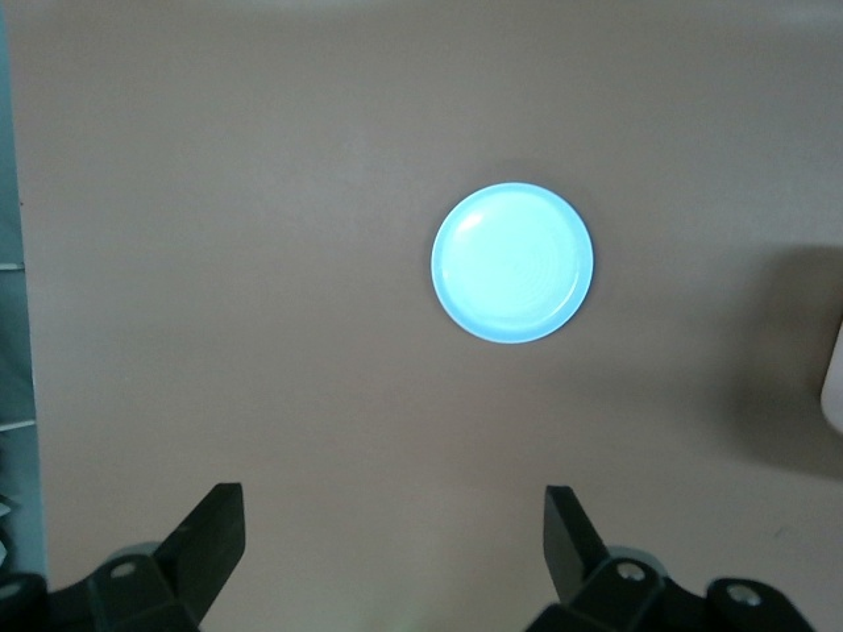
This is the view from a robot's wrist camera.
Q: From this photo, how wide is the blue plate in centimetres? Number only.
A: 18.4
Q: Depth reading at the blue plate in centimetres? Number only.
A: 60.4
